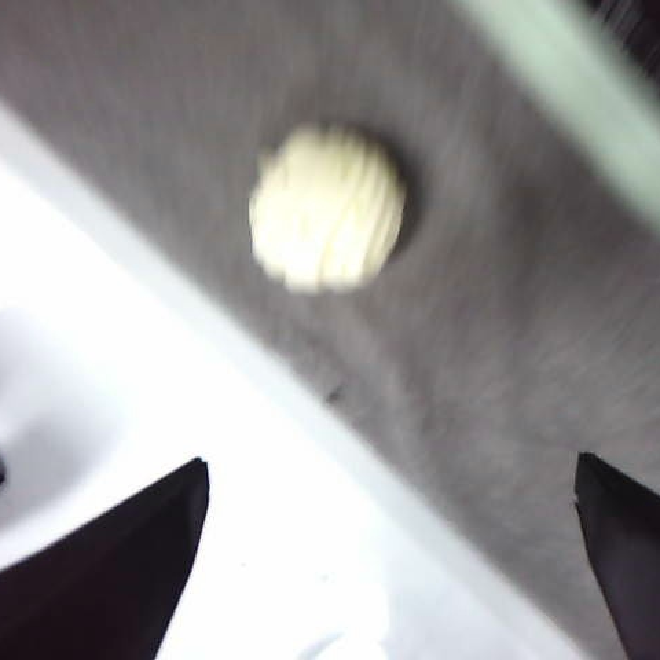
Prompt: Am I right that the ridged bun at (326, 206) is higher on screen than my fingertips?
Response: yes

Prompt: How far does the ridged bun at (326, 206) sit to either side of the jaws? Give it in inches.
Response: left by 0.9 in

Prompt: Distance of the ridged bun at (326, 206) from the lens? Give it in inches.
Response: 8.2 in

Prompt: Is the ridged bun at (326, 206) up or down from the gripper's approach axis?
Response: up

